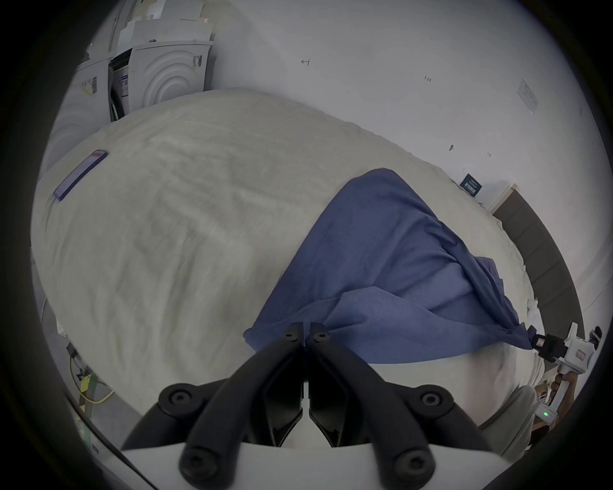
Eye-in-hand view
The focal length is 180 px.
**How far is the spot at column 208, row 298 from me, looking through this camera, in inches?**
Looks like 5.7 inches.

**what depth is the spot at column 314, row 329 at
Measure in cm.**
About 9.8 centimetres from the camera.

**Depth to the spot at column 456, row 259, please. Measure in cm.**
That's 28.1 centimetres.

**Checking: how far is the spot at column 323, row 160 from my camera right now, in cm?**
Roughly 35.5 centimetres.

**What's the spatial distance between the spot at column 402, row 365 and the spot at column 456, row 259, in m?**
Just about 0.252 metres.

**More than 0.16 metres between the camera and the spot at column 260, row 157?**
Yes

